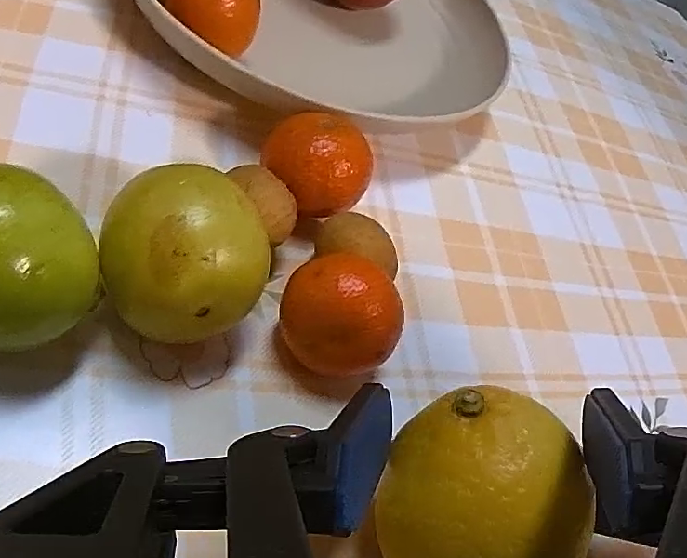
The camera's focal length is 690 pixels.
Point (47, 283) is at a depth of 0.15 m.
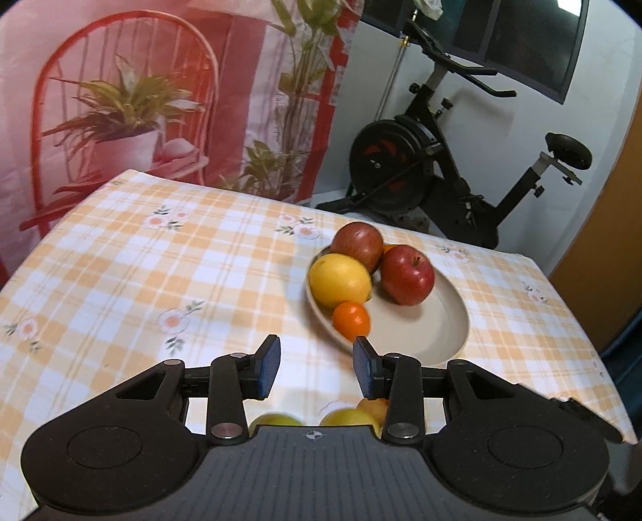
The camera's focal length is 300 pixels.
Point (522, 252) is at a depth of 1.21 m.
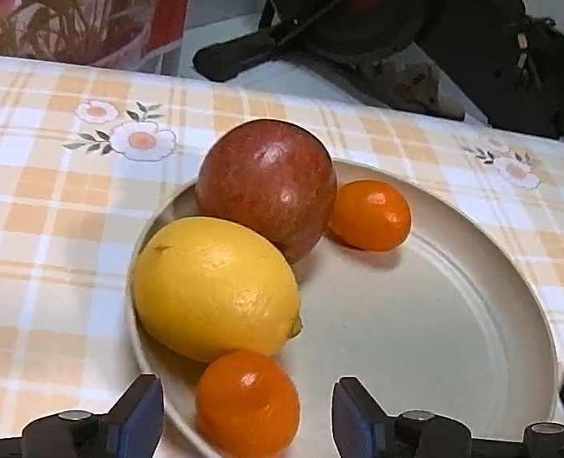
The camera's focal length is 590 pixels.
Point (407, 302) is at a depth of 0.29 m.
